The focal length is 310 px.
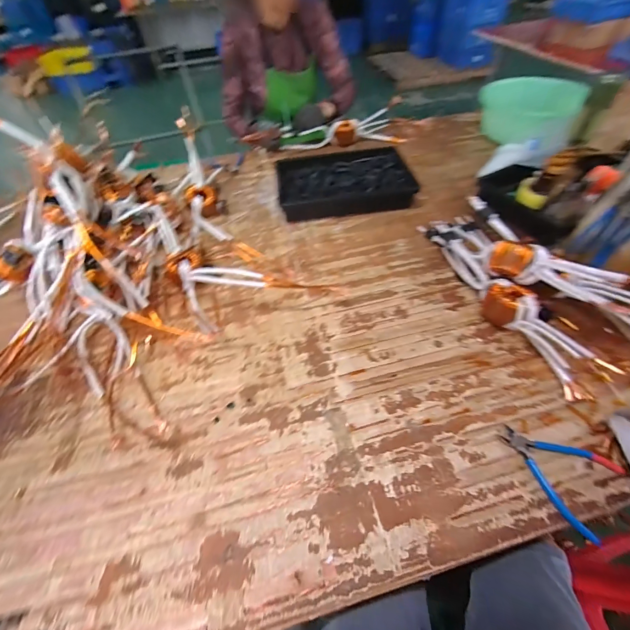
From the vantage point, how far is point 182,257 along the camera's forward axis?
66.9 centimetres

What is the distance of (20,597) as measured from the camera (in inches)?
14.85

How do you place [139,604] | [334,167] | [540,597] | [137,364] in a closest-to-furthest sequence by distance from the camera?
[139,604] → [540,597] → [137,364] → [334,167]

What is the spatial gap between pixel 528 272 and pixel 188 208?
81.5cm

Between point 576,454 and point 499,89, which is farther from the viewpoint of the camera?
point 499,89

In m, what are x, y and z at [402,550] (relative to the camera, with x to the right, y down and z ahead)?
(0.111, 0.298, 0.389)

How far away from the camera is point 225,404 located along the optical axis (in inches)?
20.64

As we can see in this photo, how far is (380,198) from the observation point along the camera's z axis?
0.83 m

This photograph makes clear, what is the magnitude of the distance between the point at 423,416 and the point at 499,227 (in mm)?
457

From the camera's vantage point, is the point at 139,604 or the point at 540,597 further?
the point at 540,597

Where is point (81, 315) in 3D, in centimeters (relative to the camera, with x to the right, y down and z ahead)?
(-51.1, 0.1, 67.0)

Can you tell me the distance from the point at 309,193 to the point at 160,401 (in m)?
0.66

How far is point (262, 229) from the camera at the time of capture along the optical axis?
2.717 feet

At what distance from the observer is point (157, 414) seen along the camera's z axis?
1.698ft

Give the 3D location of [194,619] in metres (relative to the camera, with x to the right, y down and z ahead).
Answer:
(-0.141, 0.357, 0.360)

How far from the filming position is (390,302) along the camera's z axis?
2.114ft

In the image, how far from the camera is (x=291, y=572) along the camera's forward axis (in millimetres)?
382

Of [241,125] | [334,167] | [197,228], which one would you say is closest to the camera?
[197,228]

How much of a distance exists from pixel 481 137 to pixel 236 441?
50.67 inches

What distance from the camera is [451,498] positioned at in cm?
42.0

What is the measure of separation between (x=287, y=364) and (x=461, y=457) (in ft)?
1.03

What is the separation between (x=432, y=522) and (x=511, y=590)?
0.530 feet

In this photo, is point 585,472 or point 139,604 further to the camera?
point 585,472
